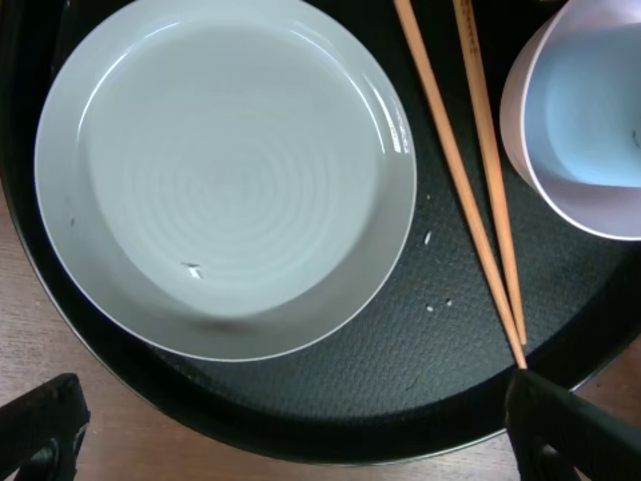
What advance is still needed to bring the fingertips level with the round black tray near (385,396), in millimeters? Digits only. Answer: 132
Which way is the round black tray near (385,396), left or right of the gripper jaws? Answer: right
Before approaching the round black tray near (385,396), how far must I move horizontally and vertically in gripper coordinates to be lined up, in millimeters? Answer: right by 54, down by 136
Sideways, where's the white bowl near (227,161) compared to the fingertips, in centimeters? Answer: left by 4
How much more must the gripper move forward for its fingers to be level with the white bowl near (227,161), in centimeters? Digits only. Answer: 15
